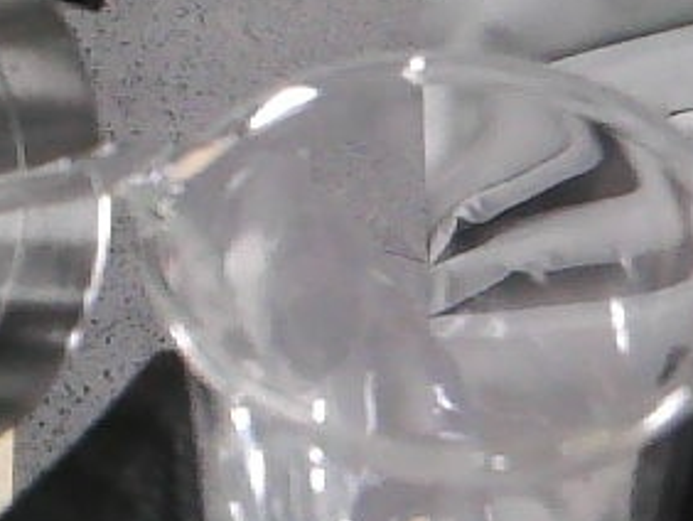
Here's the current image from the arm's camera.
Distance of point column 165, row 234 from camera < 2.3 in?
No.

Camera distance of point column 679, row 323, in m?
0.109 m.

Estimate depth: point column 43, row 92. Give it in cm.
14.3 cm.

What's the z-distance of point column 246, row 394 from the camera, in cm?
9.3 cm.

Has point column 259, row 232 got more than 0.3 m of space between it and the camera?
No.

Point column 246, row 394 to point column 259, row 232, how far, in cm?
2.7 cm.

